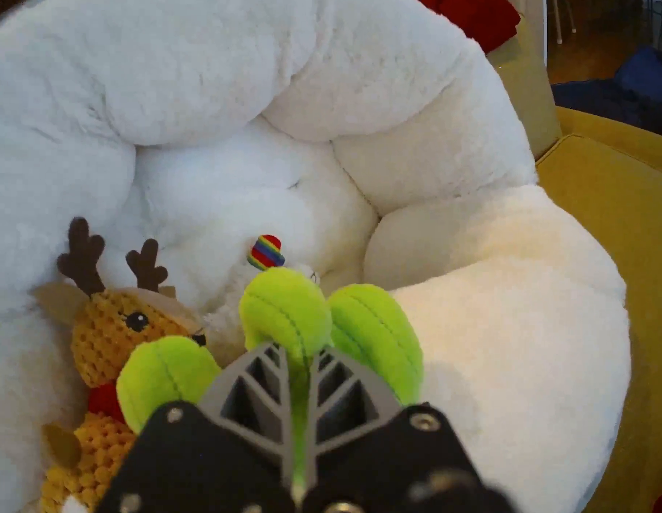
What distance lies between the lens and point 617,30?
8.071 feet

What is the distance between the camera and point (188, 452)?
6.8 centimetres

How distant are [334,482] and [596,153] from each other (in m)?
0.680

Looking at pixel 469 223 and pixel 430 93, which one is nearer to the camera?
pixel 430 93

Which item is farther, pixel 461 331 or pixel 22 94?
pixel 461 331

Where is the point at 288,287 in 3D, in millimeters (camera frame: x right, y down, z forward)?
(-14, 10, 117)

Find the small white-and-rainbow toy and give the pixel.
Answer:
[267,251]

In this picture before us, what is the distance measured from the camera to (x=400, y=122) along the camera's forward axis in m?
0.306

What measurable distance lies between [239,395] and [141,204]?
22.6 centimetres

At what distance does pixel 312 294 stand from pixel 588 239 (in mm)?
252

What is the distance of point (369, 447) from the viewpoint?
0.073 meters

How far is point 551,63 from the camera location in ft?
7.529

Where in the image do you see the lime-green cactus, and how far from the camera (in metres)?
(284,316), 0.115 metres

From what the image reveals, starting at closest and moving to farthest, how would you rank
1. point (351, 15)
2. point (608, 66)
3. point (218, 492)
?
point (218, 492) < point (351, 15) < point (608, 66)

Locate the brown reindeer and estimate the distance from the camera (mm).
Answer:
(118, 337), 161 mm

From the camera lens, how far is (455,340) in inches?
7.37

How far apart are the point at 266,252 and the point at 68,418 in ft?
0.620

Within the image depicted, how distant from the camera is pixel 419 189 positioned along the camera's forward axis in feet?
1.121

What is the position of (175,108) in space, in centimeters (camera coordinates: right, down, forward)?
(-8.9, -8.6, 19.0)

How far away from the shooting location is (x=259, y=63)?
20.5 cm
